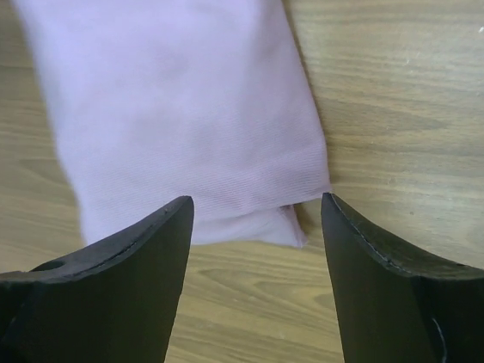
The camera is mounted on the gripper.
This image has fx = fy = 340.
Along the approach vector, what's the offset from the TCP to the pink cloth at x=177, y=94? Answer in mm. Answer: 88 mm
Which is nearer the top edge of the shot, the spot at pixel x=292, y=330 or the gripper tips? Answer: the gripper tips
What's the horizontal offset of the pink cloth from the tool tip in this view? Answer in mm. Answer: 51 mm left
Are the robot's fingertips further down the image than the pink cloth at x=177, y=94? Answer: yes
